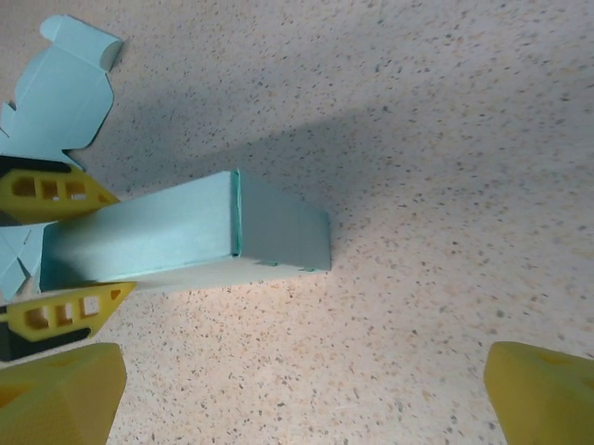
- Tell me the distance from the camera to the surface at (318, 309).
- Approx. 9.5 in.
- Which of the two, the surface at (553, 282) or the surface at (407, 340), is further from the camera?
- The surface at (407, 340).
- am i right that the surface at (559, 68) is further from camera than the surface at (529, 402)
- Yes.
